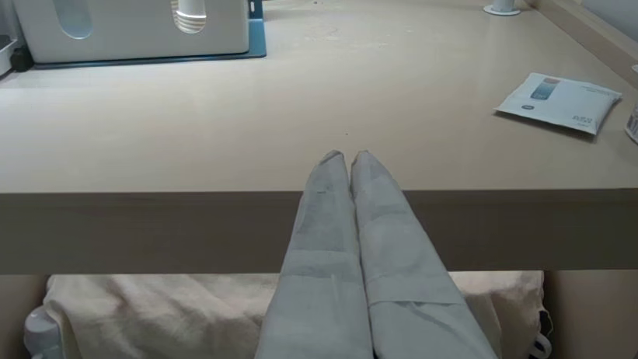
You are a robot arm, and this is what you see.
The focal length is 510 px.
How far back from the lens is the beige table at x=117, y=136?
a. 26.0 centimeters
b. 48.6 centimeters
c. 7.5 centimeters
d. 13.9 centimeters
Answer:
b
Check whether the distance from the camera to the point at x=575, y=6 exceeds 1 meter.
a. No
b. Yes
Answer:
a
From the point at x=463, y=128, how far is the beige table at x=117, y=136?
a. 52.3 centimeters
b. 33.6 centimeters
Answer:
b
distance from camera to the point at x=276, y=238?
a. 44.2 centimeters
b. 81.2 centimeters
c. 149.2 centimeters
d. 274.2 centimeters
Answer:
a
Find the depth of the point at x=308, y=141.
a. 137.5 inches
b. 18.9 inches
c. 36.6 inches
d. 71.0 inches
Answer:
b
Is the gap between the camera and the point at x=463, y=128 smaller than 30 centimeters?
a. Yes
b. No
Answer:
b
